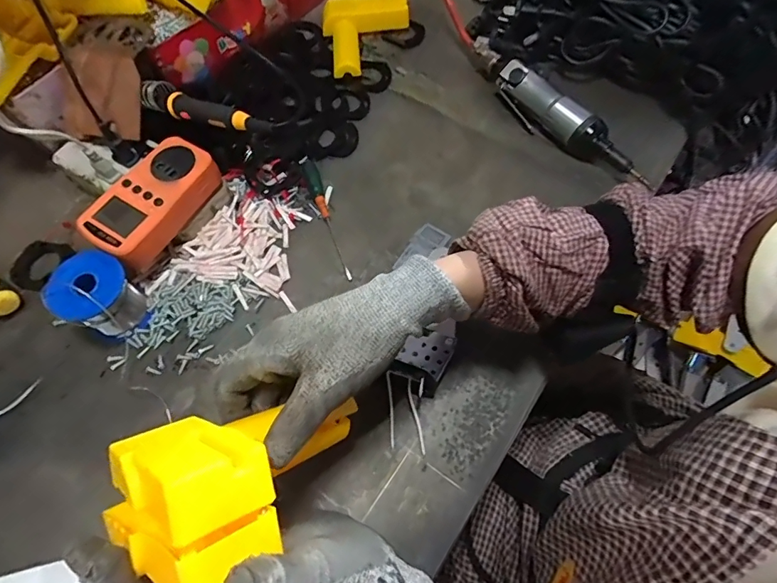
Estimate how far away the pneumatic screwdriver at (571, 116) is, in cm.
50.4
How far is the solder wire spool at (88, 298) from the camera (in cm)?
39.6
